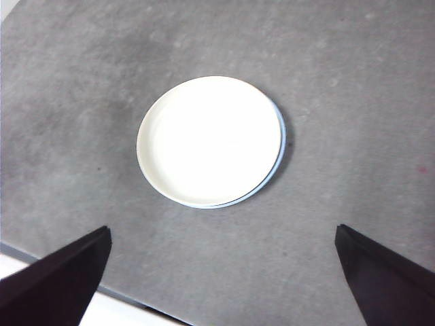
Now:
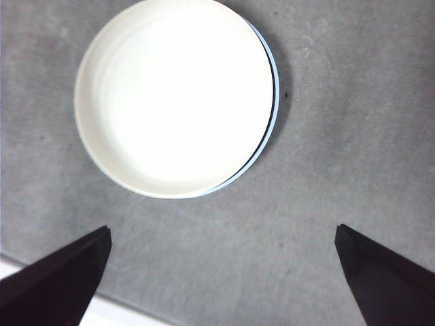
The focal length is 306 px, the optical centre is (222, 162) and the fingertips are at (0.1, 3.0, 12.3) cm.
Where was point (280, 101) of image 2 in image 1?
[285, 148]
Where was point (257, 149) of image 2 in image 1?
[267, 176]
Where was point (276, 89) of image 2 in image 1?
[283, 138]
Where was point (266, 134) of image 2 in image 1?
[274, 166]
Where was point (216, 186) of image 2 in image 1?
[234, 200]
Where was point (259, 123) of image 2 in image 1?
[269, 157]
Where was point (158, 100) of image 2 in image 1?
[195, 143]
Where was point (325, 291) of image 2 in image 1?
[322, 292]
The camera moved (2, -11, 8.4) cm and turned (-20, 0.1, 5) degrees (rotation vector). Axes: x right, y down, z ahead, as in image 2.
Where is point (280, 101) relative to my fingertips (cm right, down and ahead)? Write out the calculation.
Match in image 1: (285, 148)
Lens distortion: small
With the camera's turn undone = (285, 148) rotated by (20, -0.1, -5) degrees = (283, 28)
Parallax in y = 28 - 101 = -73 px
Pixels from centre = 28 - 162 = -134 px
Depth = (focal length * move down - pixels from centre * move ahead) / parallax = (306 * (-11) - (-134) * 8.4) / (-73) = (-3366 - (-1125.6)) / (-73) = -2240.4 / (-73) = 30.7 cm
Right of the camera = (x - centre x) * depth / focal length = (280 - 222) * 30.7 / 306 = 5.8 cm
Down from the camera = (y - centre y) * depth / focal length = (101 - 162) * 30.7 / 306 = -6.1 cm
Offset = (right, down, depth) - fingertips = (5.8, -6.1, 30.7) - (0.1, 3.0, 12.3) = (5.7, -9.1, 18.4) cm
Would the fingertips close on that exact spot? no
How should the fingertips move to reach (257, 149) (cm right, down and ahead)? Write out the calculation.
Match in image 1: (267, 176)
Lens distortion: small
With the camera's turn undone = (267, 176) rotated by (20, -0.1, -5) degrees = (265, 62)
Parallax in y = 62 - 149 = -87 px
Pixels from centre = 62 - 162 = -100 px
Depth = (focal length * move down - pixels from centre * move ahead) / parallax = (306 * (-11) - (-100) * 8.4) / (-87) = (-3366 - (-840)) / (-87) = -2526 / (-87) = 29.0 cm
Right of the camera = (x - centre x) * depth / focal length = (257 - 222) * 29.0 / 306 = 3.3 cm
Down from the camera = (y - centre y) * depth / focal length = (149 - 162) * 29.0 / 306 = -1.2 cm
Offset = (right, down, depth) - fingertips = (3.3, -1.2, 29.0) - (0.1, 3.0, 12.3) = (3.2, -4.2, 16.7) cm
Would the fingertips close on that exact spot? no
